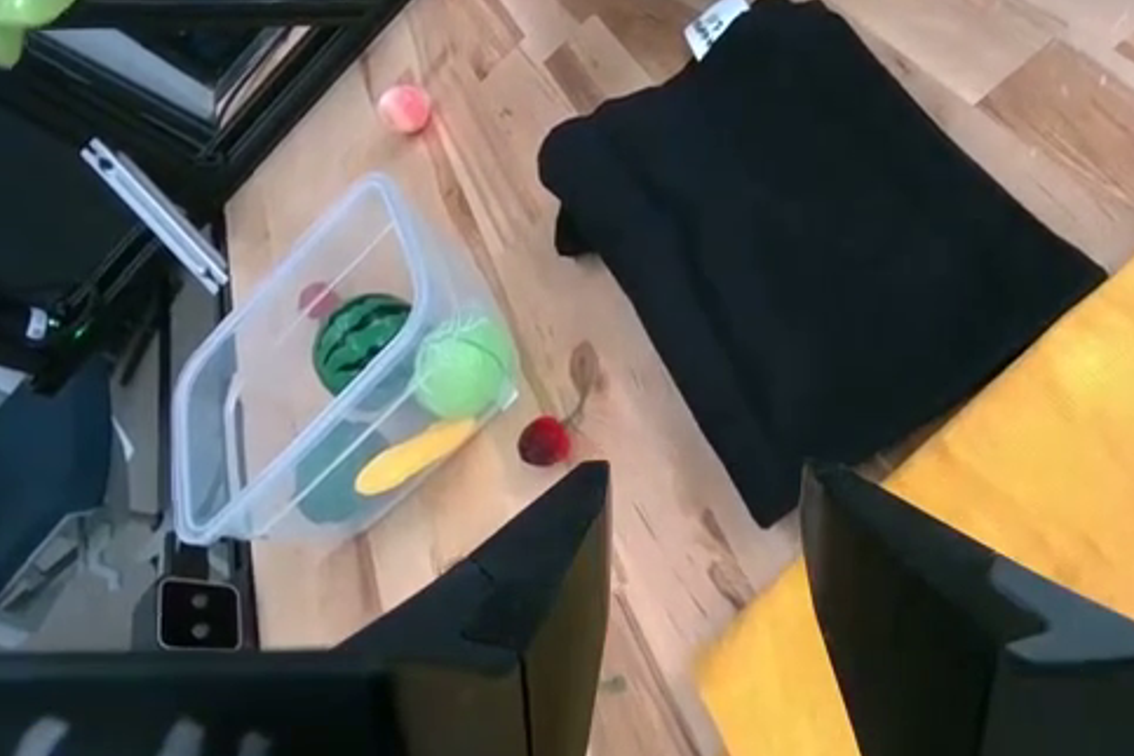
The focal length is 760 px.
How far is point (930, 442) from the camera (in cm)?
24.7
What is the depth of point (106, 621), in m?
1.638
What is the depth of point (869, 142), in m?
0.306
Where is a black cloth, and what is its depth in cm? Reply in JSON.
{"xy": [841, 275], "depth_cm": 28.9}
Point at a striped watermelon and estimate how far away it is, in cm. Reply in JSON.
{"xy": [360, 327], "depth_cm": 37.5}
